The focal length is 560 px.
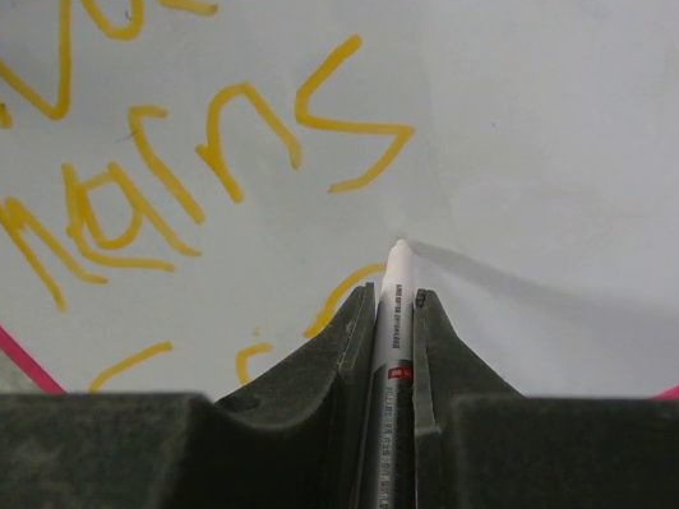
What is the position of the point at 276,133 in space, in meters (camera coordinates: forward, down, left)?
(0.180, -0.039, 0.020)

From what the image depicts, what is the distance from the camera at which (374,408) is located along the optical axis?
0.099m

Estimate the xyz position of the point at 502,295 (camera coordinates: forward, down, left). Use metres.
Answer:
(0.195, 0.015, -0.059)

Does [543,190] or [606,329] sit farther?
[606,329]

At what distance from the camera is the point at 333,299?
7.96 inches

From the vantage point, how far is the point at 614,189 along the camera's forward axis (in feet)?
0.569

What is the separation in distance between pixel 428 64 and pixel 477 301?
0.085 metres

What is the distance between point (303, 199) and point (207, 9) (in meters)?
0.064

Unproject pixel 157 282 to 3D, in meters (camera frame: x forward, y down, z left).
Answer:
(0.205, 0.010, 0.063)

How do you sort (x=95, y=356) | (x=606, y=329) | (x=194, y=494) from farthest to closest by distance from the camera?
(x=95, y=356) > (x=606, y=329) > (x=194, y=494)

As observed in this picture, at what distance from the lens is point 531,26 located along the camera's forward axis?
157mm

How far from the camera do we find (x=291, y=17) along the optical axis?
0.167m

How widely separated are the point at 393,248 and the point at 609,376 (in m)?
0.104

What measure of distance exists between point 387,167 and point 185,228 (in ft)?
0.234

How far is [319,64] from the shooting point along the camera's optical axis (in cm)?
17.0

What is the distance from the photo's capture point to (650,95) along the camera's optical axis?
6.28 inches

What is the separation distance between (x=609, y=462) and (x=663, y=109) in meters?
0.168

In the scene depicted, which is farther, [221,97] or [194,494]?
[221,97]

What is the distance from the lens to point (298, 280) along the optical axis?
200mm

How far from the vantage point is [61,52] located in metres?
0.175

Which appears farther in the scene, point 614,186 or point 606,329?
point 606,329

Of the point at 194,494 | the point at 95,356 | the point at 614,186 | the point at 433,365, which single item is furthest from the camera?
the point at 95,356

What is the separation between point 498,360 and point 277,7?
0.145 meters
